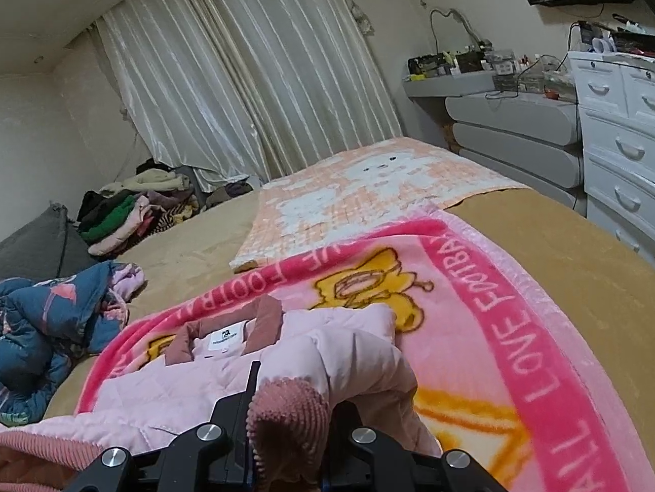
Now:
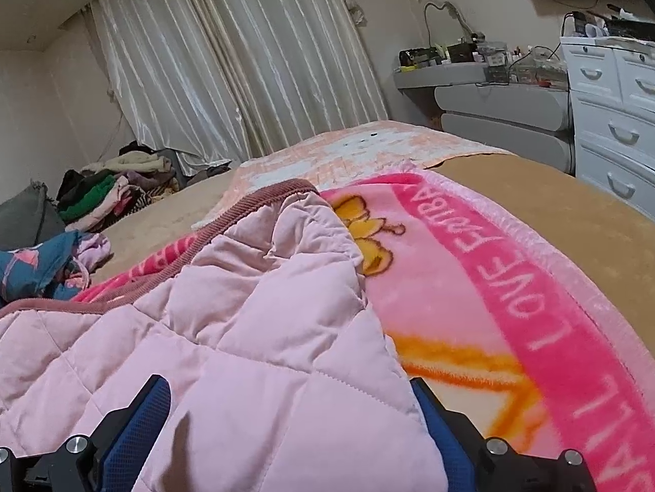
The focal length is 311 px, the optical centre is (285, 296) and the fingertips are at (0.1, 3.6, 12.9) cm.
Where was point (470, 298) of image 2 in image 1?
[485, 355]
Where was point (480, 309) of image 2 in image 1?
[492, 366]
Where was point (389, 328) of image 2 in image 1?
[424, 382]
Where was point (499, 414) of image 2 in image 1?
[500, 450]
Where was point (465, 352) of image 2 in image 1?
[479, 403]
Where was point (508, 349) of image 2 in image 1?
[510, 400]
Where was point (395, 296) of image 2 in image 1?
[428, 352]
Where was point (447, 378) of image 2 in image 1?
[465, 424]
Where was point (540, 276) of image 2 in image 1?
[541, 336]
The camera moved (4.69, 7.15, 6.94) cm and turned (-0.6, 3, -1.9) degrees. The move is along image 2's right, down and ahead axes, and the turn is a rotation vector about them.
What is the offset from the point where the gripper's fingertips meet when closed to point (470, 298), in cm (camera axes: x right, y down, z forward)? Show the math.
Same point in image 1: (485, 355)
Lens distortion: too large to triangulate
Depth ≈ 24.3 cm
Right of the camera ≈ 16.6 cm
Down from the camera ≈ 0.2 cm
Offset = (right, down, depth) - fingertips = (16.6, 0.2, 24.3) - (0.1, 3.6, 12.9) = (16.5, -3.4, 11.4) cm
Would closing now pinch that exact spot? no
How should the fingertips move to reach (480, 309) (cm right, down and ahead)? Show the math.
Same point in image 1: (492, 366)
Lens distortion: too large to triangulate
Depth ≈ 22.8 cm
Right of the camera ≈ 16.7 cm
Down from the camera ≈ 1.1 cm
Offset = (right, down, depth) - fingertips = (16.7, 1.1, 22.8) - (0.1, 3.6, 12.9) = (16.6, -2.5, 9.9) cm
Would closing now pinch that exact spot? no
